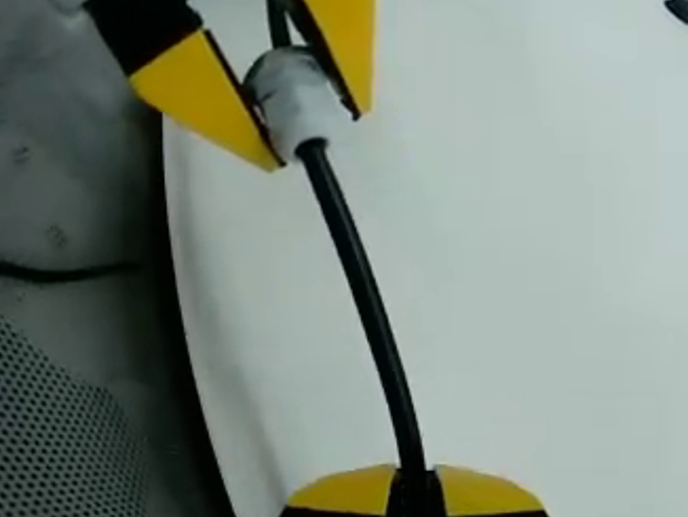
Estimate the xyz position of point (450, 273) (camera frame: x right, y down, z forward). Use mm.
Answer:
(55, 8, 226)

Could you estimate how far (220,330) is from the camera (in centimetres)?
19.5

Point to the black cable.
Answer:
(359, 269)

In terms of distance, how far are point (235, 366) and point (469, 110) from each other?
0.22 m

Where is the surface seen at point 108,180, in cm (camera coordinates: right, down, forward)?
(-13.1, -4.3, 22.0)

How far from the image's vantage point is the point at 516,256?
0.781 ft

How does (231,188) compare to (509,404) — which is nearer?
(509,404)

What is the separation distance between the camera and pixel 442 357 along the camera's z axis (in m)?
0.20

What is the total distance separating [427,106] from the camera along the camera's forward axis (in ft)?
0.92

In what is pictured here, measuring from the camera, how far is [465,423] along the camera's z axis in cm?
19.1

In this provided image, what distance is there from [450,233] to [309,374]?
0.11m

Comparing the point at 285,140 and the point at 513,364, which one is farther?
the point at 513,364

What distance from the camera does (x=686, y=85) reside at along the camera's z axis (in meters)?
0.40

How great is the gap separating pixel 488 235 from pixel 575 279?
60mm

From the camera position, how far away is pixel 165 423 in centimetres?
17.5

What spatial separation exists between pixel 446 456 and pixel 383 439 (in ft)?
0.10

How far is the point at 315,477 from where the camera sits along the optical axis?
0.17 meters

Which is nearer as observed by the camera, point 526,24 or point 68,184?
point 68,184
